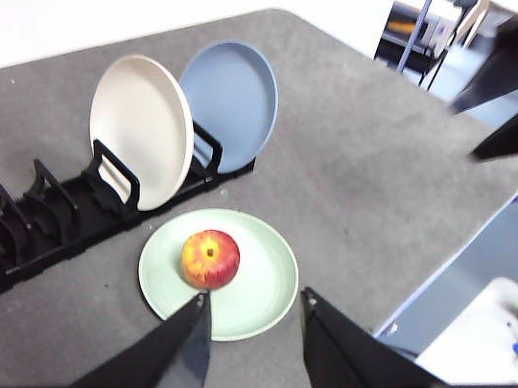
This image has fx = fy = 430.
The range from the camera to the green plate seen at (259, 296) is 0.551m.
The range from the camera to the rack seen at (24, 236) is 0.535m.
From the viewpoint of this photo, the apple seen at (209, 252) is 0.513m away.
